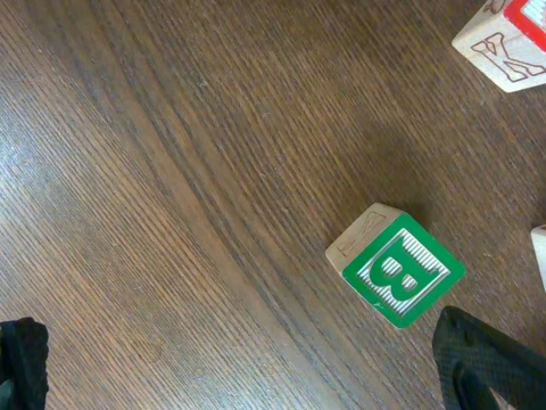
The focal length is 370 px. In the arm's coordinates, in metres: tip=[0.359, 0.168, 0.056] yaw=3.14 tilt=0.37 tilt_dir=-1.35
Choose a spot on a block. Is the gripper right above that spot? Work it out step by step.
Block: at (526, 39)
Spot straight below the gripper: (245, 254)
Offset right in the image ≈ 0.112 m
Offset up in the image ≈ 0.095 m
Image right, in the arm's axes = (cos(yaw), sin(yaw)) = (cos(3.14), sin(3.14)) = (-1.000, 0.002)
Image up, in the arm's axes = (-sin(yaw), cos(yaw)) = (-0.002, -1.000)
Move = offset right · image right + offset up · image up = 0.112 · (-1.000, 0.002) + 0.095 · (-0.002, -1.000) = (-0.112, -0.095) m
Goal = tip + move = (0.359, 0.168) + (-0.112, -0.095) = (0.247, 0.073) m
Distance to move = √((-0.112)² + (-0.095)²) = 0.147 m
Lined up (within 0.02 m)? 0.147 ≥ 0.02, so no
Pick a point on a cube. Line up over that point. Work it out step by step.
Cube: at (391, 261)
Spot straight below the gripper: (245, 254)
Offset right in the image ≈ 0.064 m
Offset up in the image ≈ 0.005 m
Image right, in the arm's axes = (cos(yaw), sin(yaw)) = (cos(3.14), sin(3.14)) = (-1.000, 0.002)
Image up, in the arm's axes = (-sin(yaw), cos(yaw)) = (-0.002, -1.000)
Move = offset right · image right + offset up · image up = 0.064 · (-1.000, 0.002) + 0.005 · (-0.002, -1.000) = (-0.064, -0.005) m
Goal = tip + move = (0.359, 0.168) + (-0.064, -0.005) = (0.295, 0.163) m
Distance to move = √((-0.064)² + (-0.005)²) = 0.064 m
Already lined up (within 0.02 m)? 0.064 ≥ 0.02, so no
